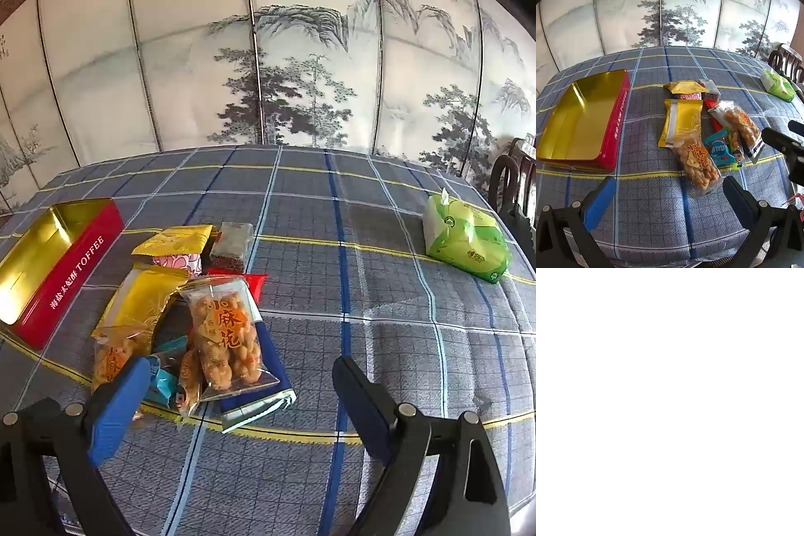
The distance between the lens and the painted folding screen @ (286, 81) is 78.0 centimeters.
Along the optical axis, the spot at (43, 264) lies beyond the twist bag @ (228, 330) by 12.6 centimeters.
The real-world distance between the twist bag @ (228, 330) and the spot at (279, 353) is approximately 6.0 centimeters.
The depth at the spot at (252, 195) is 38.8 centimeters.
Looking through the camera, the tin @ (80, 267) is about 25.5 centimeters away.
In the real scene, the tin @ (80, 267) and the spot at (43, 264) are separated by 13.7 centimeters, point to point.
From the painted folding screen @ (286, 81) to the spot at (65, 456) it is 107.4 centimeters.
